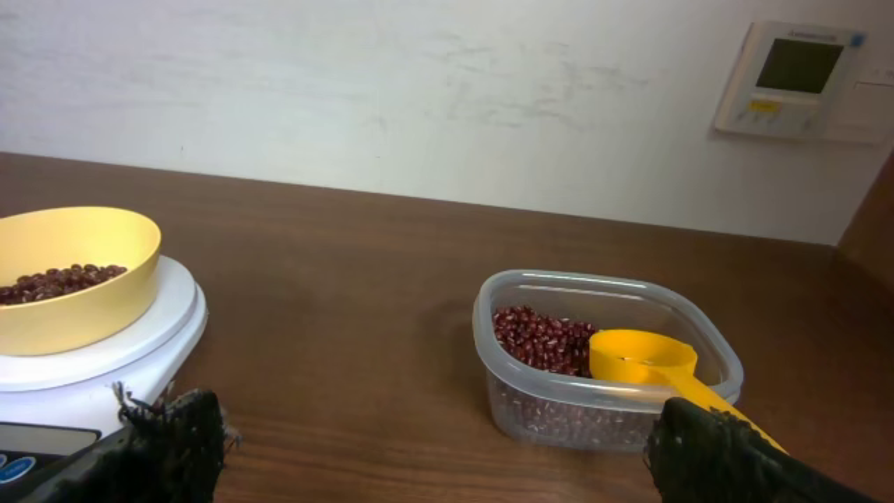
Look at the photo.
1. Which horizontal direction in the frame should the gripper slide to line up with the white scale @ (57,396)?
left
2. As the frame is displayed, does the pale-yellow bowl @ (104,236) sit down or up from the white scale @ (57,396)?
up
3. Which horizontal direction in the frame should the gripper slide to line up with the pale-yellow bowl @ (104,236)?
left
